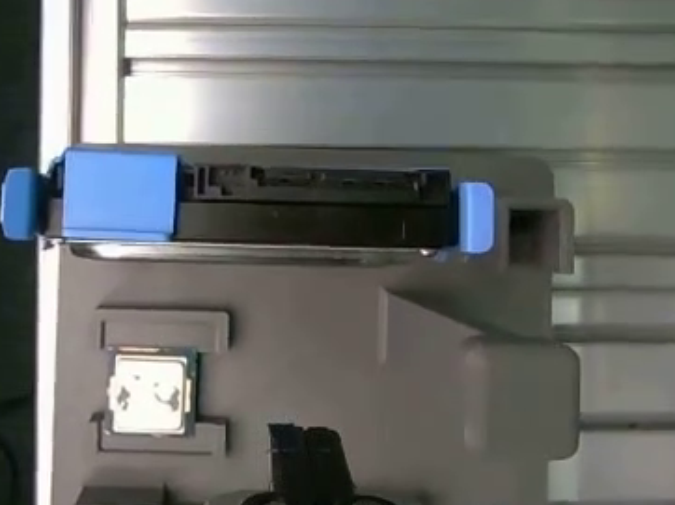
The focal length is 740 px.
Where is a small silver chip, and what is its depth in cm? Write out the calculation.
Position in the image: (151, 386)
Edge pixels: (108, 392), (190, 395)
Size in pixels = sqrt((190 - 108)**2 + (395 - 392)**2) = 82 px
Real size ~ 3.4 cm
Distance = focal length * real size / size in pixels = 740 * 3.4 / 82 = 30.7 cm
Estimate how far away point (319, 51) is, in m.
0.331
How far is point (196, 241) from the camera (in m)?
0.175
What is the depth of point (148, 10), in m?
0.330
